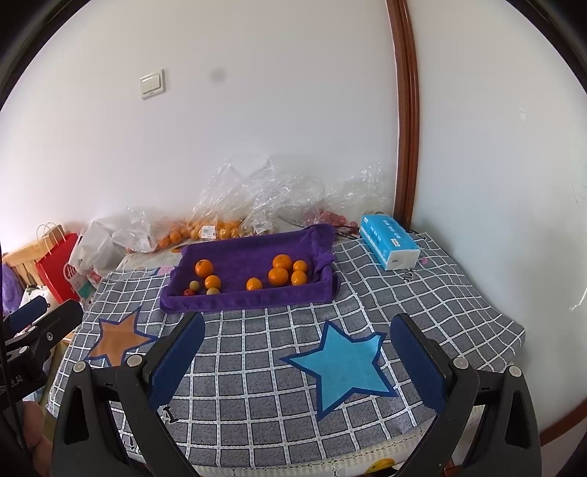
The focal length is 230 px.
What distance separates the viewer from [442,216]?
0.562 metres

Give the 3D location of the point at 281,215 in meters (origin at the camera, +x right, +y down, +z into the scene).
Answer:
(-0.045, -0.093, 0.598)

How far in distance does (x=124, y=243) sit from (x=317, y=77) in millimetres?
697

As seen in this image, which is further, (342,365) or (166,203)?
(166,203)

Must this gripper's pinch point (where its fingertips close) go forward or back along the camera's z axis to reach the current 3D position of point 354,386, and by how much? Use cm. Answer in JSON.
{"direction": "forward", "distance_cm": 13.8}

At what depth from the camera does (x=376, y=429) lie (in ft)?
0.684

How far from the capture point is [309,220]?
609 mm

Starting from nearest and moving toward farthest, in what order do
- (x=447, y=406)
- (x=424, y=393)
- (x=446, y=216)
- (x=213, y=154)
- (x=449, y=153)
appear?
1. (x=447, y=406)
2. (x=424, y=393)
3. (x=449, y=153)
4. (x=446, y=216)
5. (x=213, y=154)

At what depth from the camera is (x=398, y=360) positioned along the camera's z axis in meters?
0.287

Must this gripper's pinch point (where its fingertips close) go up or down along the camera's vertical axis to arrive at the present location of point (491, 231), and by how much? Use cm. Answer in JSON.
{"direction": "up", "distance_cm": 7.9}

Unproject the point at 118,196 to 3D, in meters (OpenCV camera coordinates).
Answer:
(-0.643, -0.193, 0.605)

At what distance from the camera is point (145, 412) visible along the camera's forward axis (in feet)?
0.133

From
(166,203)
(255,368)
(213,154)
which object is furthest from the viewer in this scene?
(166,203)

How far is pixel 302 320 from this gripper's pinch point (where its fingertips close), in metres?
0.262

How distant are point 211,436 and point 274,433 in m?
0.084

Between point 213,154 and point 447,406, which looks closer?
point 447,406

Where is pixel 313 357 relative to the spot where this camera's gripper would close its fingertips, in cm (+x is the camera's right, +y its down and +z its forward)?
(2.2, 12.4, 18.1)

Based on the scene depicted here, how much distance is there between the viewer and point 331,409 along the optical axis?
24.2 cm

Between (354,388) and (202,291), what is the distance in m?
0.348

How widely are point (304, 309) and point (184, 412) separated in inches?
10.65

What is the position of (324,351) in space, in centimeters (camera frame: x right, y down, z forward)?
(4.0, 15.4, 32.0)

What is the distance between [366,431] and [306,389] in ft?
0.342

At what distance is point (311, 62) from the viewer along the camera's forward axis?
1.618ft

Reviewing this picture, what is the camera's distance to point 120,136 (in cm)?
50.4

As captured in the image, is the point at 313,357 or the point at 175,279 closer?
the point at 313,357

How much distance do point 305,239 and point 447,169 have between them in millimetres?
446

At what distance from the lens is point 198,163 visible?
609 mm
